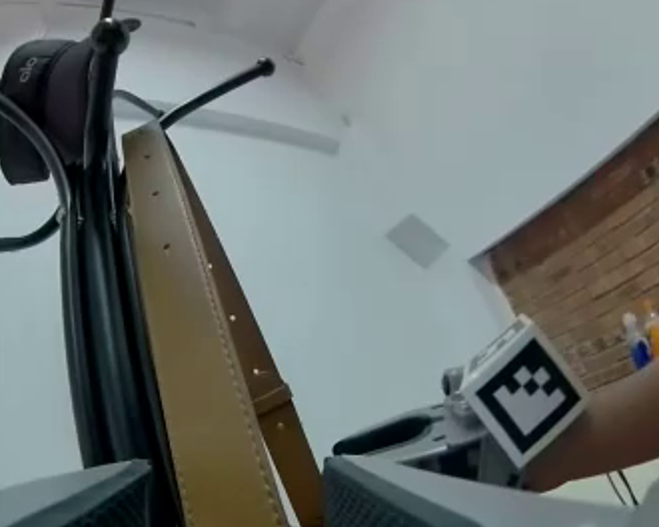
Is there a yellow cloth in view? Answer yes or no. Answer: no
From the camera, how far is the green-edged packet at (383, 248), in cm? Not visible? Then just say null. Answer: null
Looking at this photo, what's the depth of the rack at (80, 320), in cm? Not visible? Then just say null. Answer: 13.7
